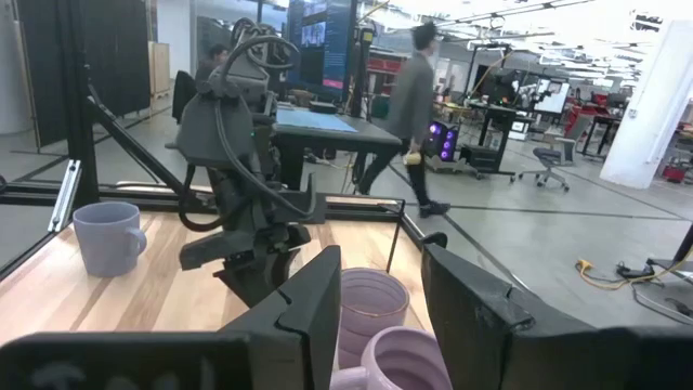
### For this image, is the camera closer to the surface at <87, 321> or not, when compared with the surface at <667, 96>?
yes

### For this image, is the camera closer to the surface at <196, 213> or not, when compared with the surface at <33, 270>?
no

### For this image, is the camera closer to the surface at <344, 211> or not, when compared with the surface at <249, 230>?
no

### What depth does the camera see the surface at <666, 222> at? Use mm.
3909 millimetres

